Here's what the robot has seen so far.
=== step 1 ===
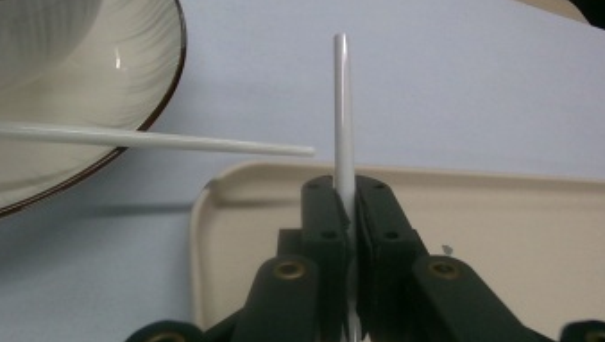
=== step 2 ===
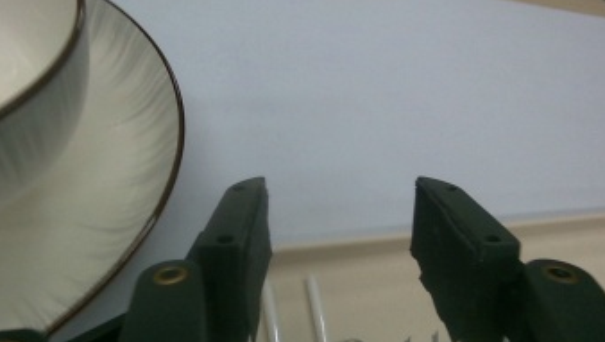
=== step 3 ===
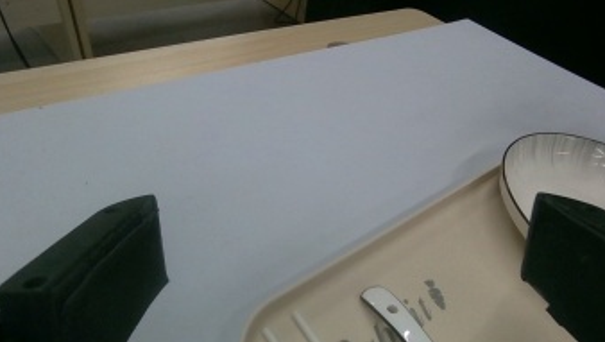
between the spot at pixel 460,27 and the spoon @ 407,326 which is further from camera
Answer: the spot at pixel 460,27
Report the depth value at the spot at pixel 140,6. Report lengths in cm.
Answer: 145.2cm
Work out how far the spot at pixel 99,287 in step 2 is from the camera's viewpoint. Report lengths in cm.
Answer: 10.3cm
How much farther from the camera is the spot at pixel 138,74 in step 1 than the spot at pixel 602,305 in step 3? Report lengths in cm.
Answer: 9.7cm
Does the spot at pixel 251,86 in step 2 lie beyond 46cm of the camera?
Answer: no
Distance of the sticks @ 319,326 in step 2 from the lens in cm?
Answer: 14.4cm
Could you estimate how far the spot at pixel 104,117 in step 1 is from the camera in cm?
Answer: 15.3cm
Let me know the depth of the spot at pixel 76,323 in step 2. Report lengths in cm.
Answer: 12.2cm
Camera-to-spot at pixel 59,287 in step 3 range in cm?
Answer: 6.0cm
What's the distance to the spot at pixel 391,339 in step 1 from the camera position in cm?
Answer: 7.5cm
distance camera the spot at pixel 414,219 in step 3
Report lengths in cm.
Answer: 26.9cm
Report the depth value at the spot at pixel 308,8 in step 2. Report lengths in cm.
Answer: 27.2cm
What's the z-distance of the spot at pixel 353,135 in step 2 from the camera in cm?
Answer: 21.6cm
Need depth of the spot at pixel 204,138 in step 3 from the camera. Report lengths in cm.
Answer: 31.1cm
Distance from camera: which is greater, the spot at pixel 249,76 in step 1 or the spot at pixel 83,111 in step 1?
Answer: the spot at pixel 249,76 in step 1
